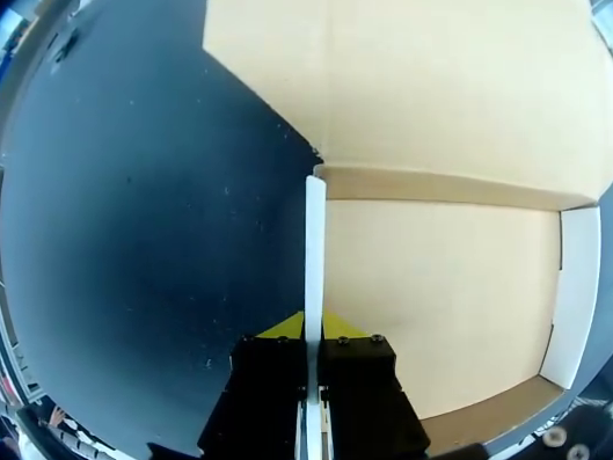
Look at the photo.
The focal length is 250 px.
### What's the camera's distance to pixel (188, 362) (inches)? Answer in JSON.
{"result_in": 4.7}

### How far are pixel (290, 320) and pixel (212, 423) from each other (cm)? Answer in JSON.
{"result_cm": 5.7}

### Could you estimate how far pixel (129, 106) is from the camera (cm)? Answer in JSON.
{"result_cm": 12.5}

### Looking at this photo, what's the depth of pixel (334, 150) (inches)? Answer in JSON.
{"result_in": 4.5}

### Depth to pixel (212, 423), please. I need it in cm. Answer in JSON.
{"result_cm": 4.7}

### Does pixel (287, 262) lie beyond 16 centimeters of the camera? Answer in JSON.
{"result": false}

